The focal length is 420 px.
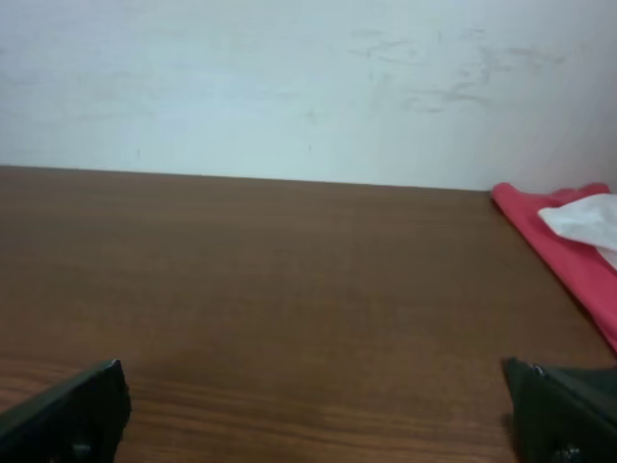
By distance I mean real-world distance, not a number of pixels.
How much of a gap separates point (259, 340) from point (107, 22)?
48.5 centimetres

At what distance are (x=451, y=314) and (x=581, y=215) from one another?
0.739 feet

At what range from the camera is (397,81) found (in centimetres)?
55.4

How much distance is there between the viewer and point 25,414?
0.067m

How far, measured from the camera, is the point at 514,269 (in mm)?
435

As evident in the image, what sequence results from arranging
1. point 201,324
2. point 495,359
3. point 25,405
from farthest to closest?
point 201,324 > point 495,359 > point 25,405

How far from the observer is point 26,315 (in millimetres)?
375

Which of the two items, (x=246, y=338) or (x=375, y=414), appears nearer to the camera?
(x=375, y=414)

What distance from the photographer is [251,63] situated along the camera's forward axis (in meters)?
0.566

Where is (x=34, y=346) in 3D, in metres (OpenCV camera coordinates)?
(-0.222, 0.093, 0.342)

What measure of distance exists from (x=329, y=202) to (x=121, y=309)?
0.299m

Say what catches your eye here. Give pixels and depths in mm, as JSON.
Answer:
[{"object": "pale back wall", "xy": [298, 77], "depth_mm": 567}]

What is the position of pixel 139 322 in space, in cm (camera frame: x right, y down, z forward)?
(-14.7, 7.9, 36.8)

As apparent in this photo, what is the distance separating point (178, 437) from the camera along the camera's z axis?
270mm

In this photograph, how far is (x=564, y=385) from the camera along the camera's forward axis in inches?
3.05

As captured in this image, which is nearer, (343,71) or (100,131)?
(343,71)

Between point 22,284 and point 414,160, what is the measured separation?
0.499 meters

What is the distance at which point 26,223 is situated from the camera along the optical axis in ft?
1.723
